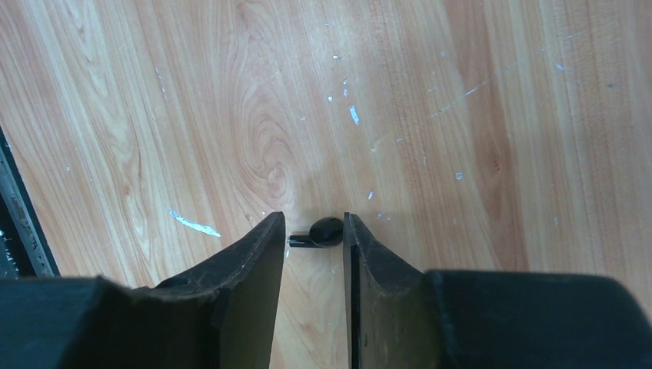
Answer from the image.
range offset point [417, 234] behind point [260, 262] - 5.8 cm
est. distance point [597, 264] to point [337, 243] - 11.5 cm
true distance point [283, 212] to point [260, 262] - 6.3 cm
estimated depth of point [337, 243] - 16.6 cm
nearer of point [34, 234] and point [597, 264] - point [597, 264]
